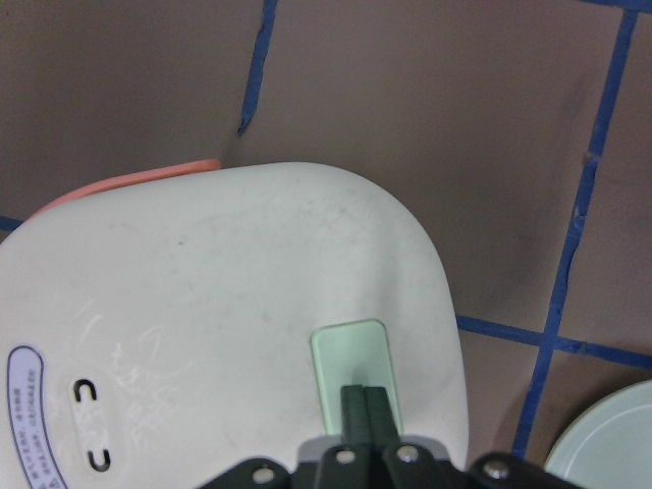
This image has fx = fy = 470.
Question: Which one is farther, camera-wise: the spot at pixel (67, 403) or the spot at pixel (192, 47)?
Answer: the spot at pixel (192, 47)

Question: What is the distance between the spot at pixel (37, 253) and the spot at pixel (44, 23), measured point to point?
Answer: 0.265 m

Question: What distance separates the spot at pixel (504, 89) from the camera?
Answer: 0.329 m

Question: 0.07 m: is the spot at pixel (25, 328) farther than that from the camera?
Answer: yes

